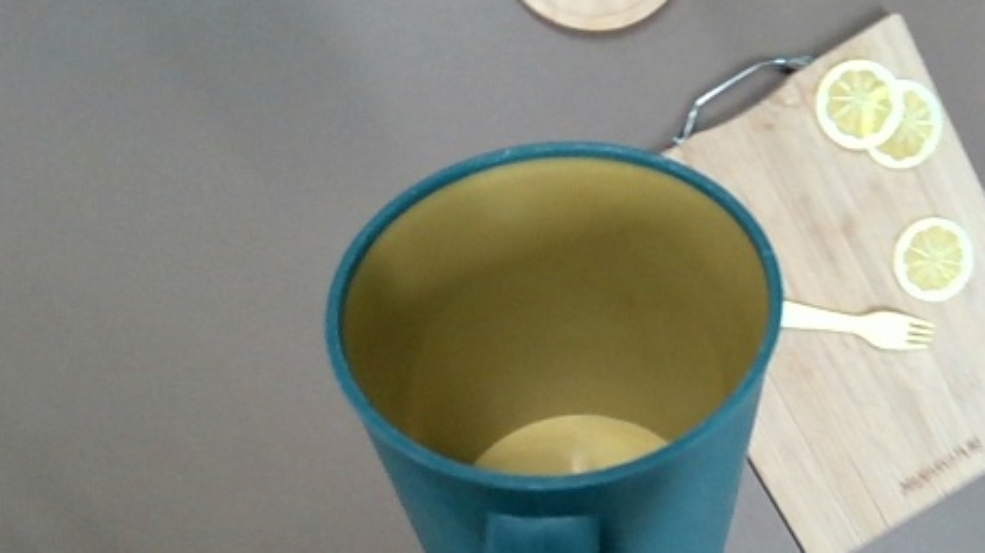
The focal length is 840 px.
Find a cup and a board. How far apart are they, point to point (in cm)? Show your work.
Cup: at (555, 362), depth ≈ 23.1 cm
Board: at (964, 403), depth ≈ 62.2 cm
Offset across the image ≈ 28.5 cm
Depth offset = 62.2 - 23.1 = 39.1 cm
Total distance = √(offset across the image² + depth offset²) = √(28.5² + 39.1²) = 48.4 cm
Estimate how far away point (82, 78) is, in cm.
52.9
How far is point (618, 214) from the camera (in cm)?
19.4
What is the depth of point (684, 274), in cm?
19.5
